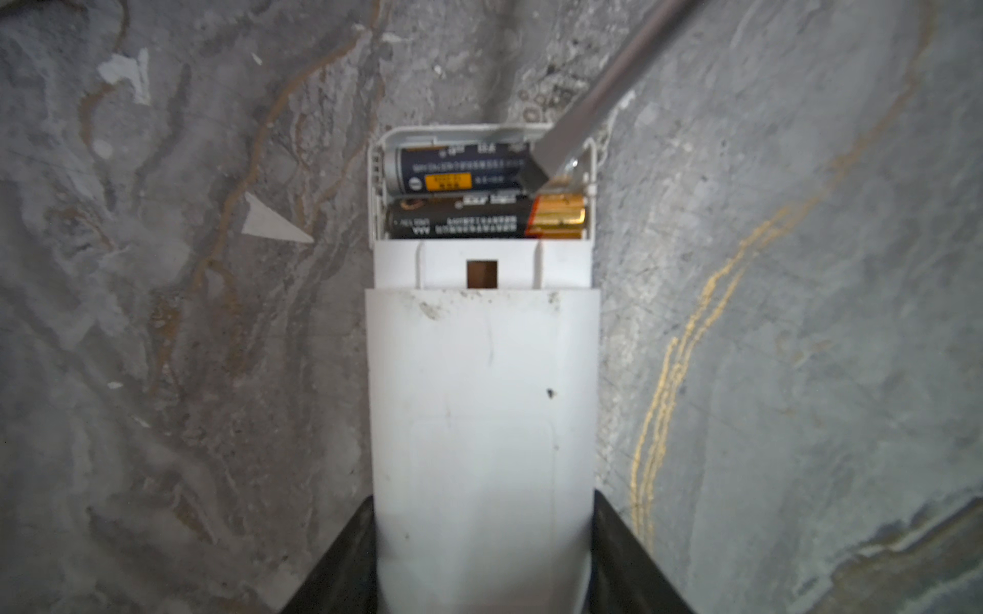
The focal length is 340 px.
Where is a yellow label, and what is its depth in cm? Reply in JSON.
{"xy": [448, 182], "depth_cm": 7.7}
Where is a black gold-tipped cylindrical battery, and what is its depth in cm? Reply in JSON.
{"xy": [483, 216], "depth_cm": 7.6}
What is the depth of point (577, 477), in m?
0.079
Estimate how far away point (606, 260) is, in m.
0.090
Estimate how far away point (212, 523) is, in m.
0.099
